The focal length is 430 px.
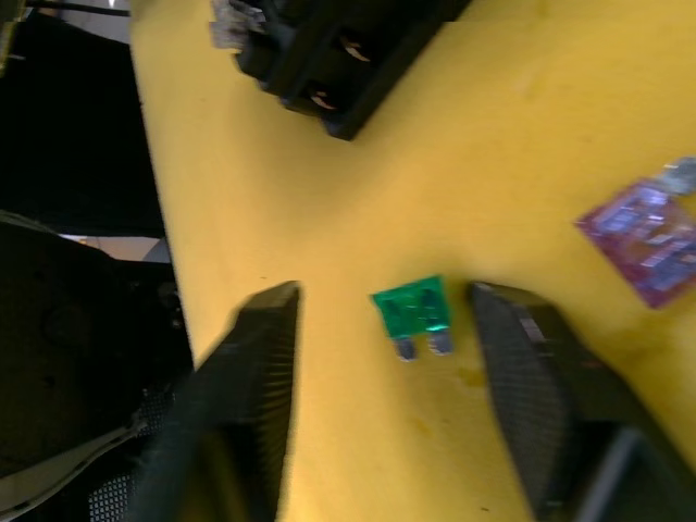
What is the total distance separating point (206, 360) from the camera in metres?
0.066

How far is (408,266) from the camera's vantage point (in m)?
0.108

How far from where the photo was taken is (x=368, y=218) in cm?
11.7

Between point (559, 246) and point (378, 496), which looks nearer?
point (559, 246)

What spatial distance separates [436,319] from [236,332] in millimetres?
47

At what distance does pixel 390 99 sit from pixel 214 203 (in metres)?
0.094

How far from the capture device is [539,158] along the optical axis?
0.086 meters

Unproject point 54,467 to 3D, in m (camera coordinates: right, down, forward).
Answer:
(-0.170, 0.121, 0.242)

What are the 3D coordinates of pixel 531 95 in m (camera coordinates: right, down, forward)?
(0.039, -0.034, 0.088)

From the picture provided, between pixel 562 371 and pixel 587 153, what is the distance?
0.142 ft

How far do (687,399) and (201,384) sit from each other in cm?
8.0

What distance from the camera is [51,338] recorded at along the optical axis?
25.7 cm

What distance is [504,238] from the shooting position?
0.300ft

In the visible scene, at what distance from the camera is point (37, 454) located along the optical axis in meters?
0.234

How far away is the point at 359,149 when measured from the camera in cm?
12.1

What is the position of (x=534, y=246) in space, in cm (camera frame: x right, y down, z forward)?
(3.9, -0.2, 8.7)

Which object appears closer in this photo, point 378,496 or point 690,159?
point 690,159

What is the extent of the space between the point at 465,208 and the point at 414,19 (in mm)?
48

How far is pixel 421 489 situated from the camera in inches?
3.94

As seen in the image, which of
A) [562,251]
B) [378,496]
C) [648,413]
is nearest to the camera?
[648,413]

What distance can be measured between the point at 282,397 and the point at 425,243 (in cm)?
5.2

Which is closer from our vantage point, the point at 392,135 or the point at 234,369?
the point at 234,369

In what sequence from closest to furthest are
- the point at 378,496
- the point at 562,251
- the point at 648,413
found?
the point at 648,413, the point at 562,251, the point at 378,496
